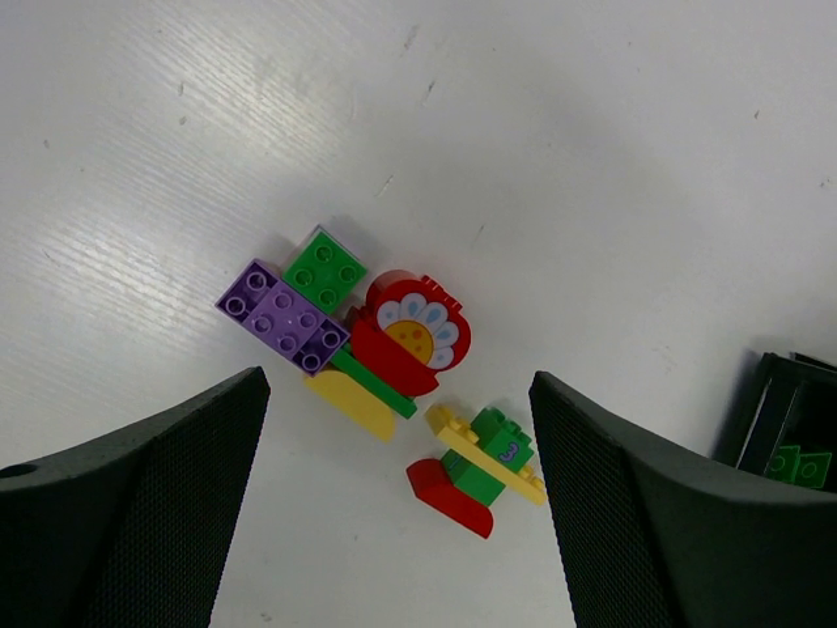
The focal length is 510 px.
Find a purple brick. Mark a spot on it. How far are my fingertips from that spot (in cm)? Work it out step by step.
Where the fingertips would meet: at (396, 378), depth ≈ 14.9 cm
Purple brick: at (256, 280), depth ≈ 25.9 cm
Ahead = object depth - fingertip depth = 25.9 - 14.9 = 11.0 cm
Right of the fingertips ≈ -7.5 cm
Down from the fingertips ≈ -3.6 cm
Straight-line distance = sqrt(ahead^2 + right^2 + down^2) = sqrt(11.0^2 + (-7.5)^2 + (-3.6)^2) = 13.8 cm
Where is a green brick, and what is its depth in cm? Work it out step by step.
Position in the image: (327, 271)
Opposite edges: (300, 252), (349, 292)
Apparent span = sqrt((349 - 300)^2 + (292 - 252)^2) = 63 px
Actual span ≈ 3.2 cm
Distance from the camera = focal length * actual span / apparent span = 510 * 3.2 / 63 = 25.9 cm
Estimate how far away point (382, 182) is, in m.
0.295
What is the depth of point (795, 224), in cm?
36.9
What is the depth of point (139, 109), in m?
0.258
